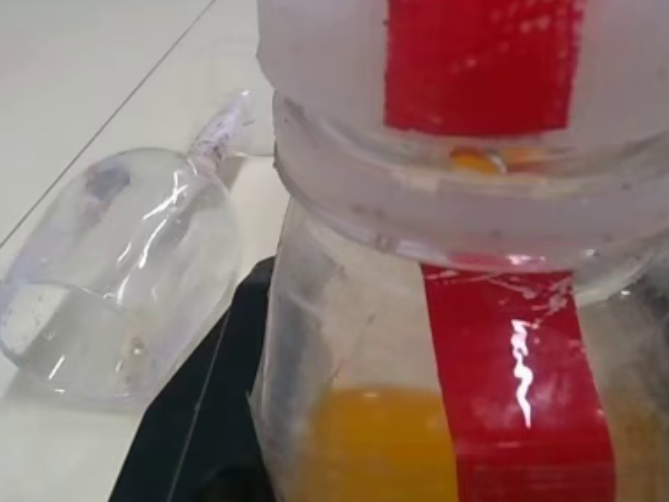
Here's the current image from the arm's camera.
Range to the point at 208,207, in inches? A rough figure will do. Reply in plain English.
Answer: From the lens, the point at 208,207 is about 11 in away.
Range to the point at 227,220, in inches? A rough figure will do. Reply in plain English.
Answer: From the lens, the point at 227,220 is about 12 in away.
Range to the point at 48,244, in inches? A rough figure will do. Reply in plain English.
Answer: From the lens, the point at 48,244 is about 10 in away.
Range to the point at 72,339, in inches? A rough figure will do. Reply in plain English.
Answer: From the lens, the point at 72,339 is about 11 in away.
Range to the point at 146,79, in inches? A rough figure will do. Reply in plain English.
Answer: From the lens, the point at 146,79 is about 20 in away.
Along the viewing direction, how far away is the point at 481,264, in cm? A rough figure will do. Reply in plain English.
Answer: The distance between the lens and the point at 481,264 is 6 cm.
